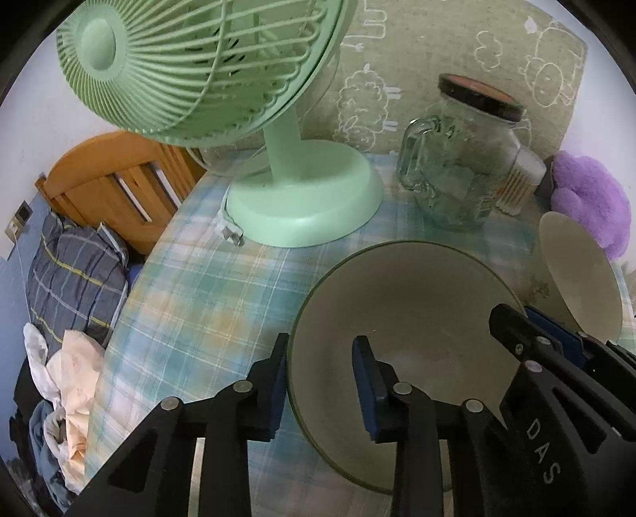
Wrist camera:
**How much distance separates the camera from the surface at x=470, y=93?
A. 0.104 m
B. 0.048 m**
A.

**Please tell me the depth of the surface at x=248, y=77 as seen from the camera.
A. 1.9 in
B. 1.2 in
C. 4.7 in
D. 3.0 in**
D.

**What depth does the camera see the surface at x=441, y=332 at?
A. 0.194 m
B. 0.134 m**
B.

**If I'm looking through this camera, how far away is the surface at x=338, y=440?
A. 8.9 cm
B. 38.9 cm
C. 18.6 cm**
A.

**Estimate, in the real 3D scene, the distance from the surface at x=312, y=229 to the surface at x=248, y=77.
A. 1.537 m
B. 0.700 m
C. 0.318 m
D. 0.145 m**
D.

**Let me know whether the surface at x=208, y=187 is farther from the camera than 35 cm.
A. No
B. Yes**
A.

